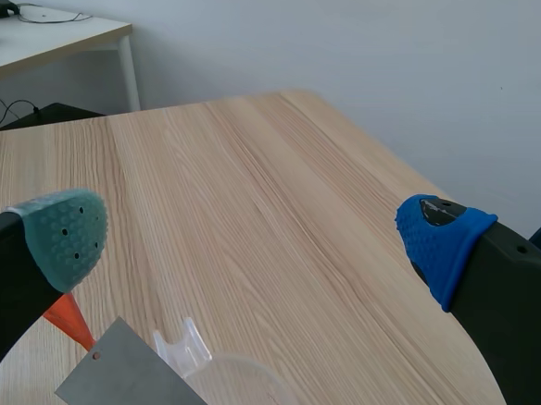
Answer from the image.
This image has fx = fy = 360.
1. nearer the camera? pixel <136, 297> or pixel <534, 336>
pixel <534, 336>
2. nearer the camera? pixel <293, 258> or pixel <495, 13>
pixel <293, 258>
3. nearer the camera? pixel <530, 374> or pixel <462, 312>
pixel <530, 374>
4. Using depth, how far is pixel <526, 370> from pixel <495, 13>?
about 0.867 meters
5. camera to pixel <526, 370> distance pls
about 0.069 meters
